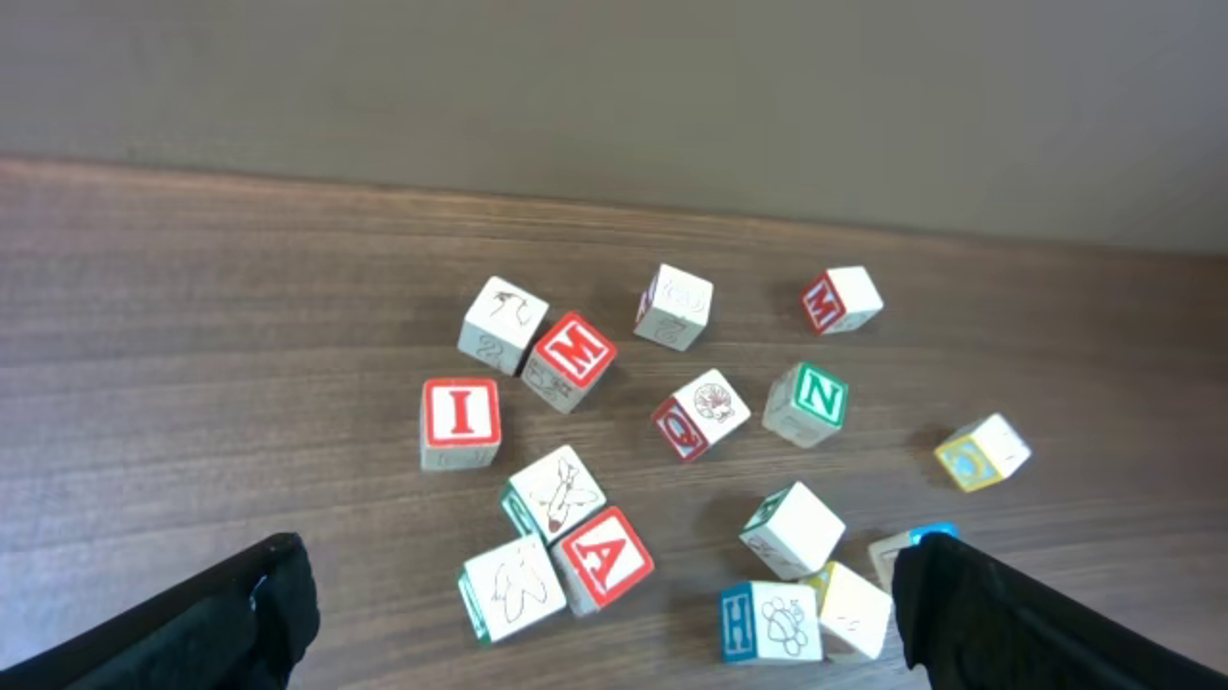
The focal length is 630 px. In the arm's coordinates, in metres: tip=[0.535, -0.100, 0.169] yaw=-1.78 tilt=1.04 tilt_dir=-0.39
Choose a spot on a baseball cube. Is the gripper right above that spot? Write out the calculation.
Baseball cube: pixel (791, 535)
Spot straight below the gripper: (467, 664)
Offset right in the picture ≈ 0.134 m
Offset up in the picture ≈ 0.055 m
Picture right, in the arm's axes = (cos(yaw), sin(yaw)) = (cos(-1.78), sin(-1.78)) = (-0.208, -0.978)
Picture up, in the arm's axes = (-sin(yaw), cos(yaw)) = (0.978, -0.208)
Move = offset right * picture right + offset up * picture up = 0.134 * (-0.208, -0.978) + 0.055 * (0.978, -0.208) = (0.026, -0.142) m
Goal = tip + move = (0.535, -0.100) + (0.026, -0.142) = (0.561, -0.242) m
Length of the move = sqrt(0.026^2 + (-0.142)^2) = 0.144 m
Lined up (within 0.02 m)? 0.144 >= 0.02, so no
